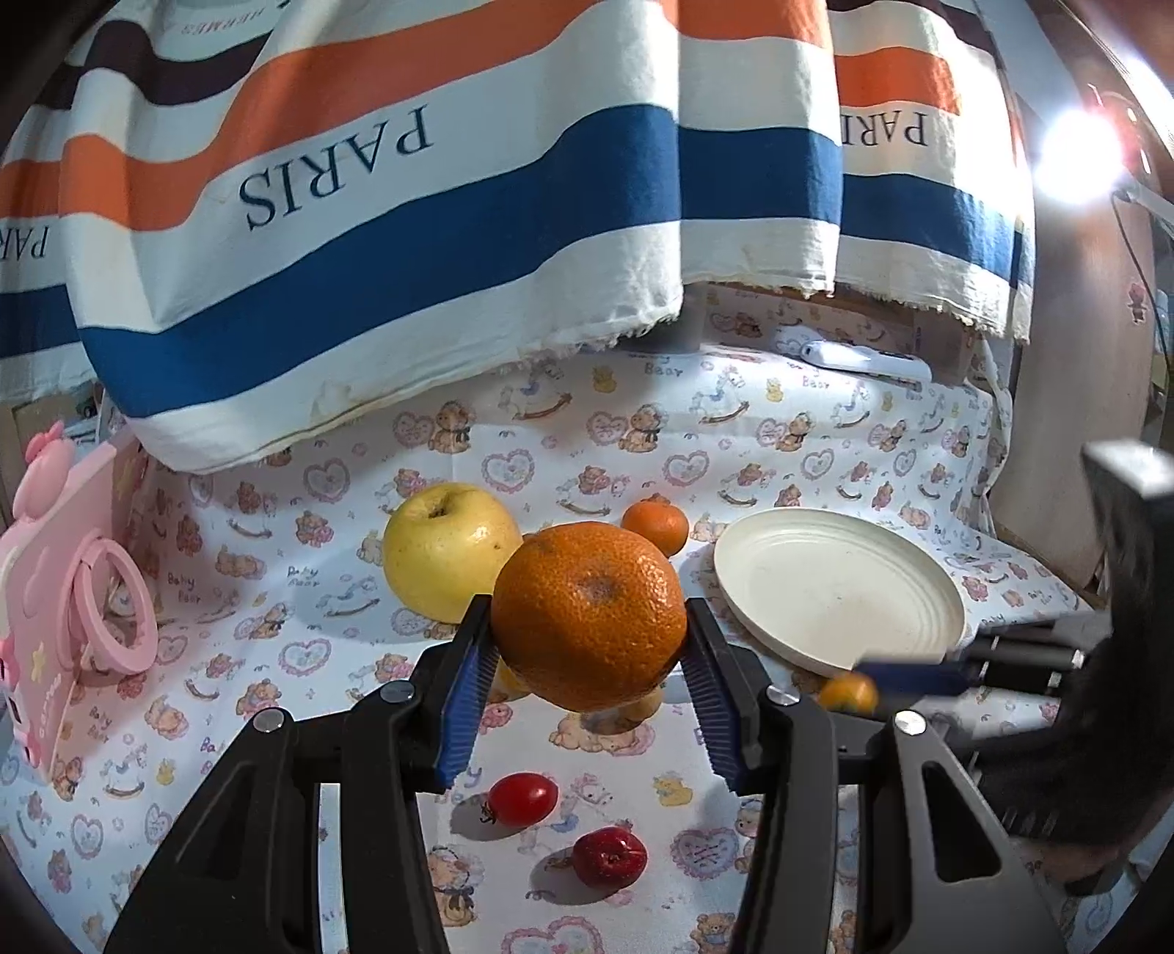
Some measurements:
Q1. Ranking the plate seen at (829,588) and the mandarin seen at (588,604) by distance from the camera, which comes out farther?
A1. The plate

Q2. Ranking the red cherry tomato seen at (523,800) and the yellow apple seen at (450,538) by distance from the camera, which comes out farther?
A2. The yellow apple

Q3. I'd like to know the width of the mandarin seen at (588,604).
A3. Roughly 47 millimeters

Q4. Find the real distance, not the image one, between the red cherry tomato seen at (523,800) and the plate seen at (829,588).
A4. Roughly 251 millimeters

